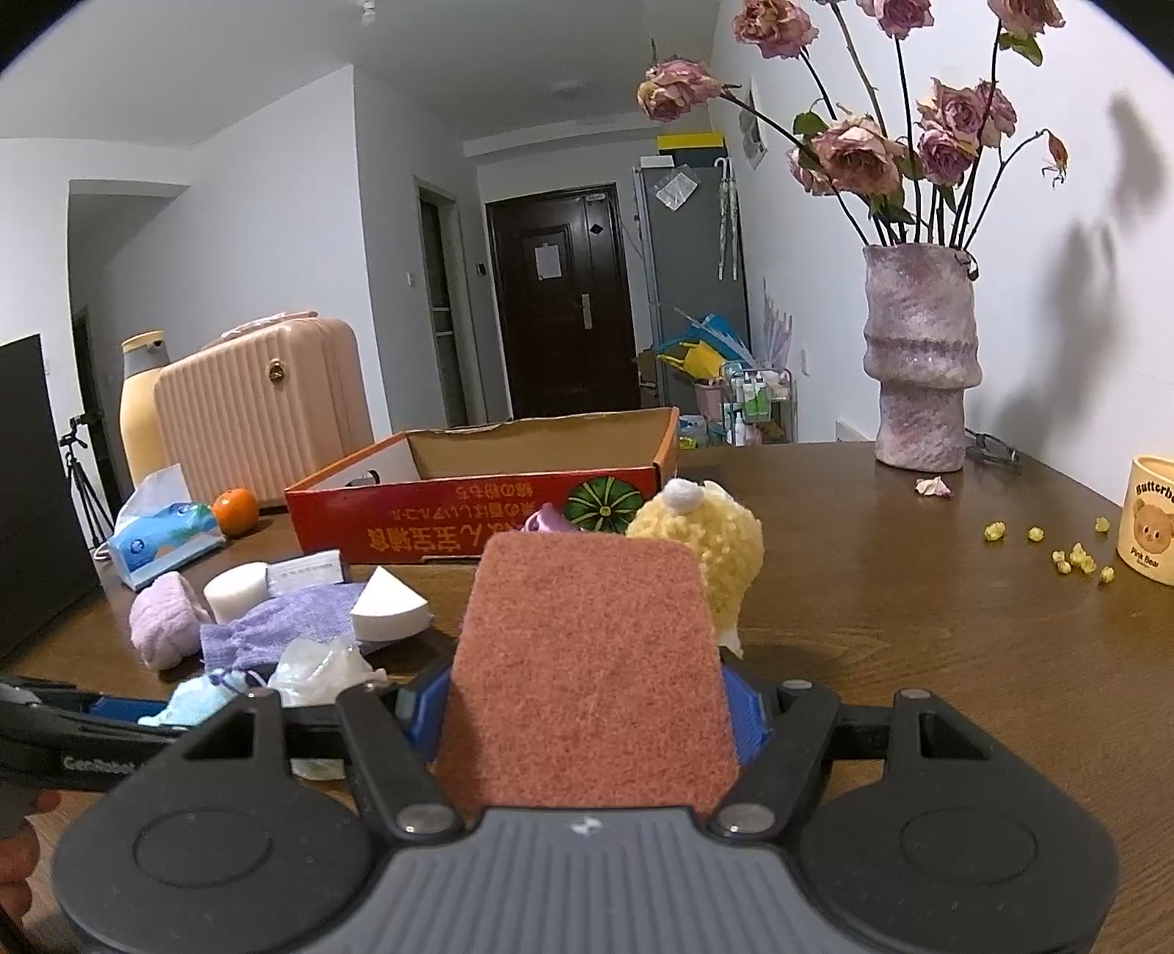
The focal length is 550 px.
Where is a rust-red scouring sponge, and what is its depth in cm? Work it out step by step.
Position in the image: (587, 646)
Edge pixels: (451, 675), (722, 668)
Span in pixels = √((722 - 451)² + (675 - 668)²) = 271 px
Real span ≈ 6.3 cm
Depth = focal length × real span / span in pixels = 550 × 6.3 / 271 = 12.8 cm
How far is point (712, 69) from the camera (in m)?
2.274
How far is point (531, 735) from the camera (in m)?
0.108
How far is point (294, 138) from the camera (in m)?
2.180
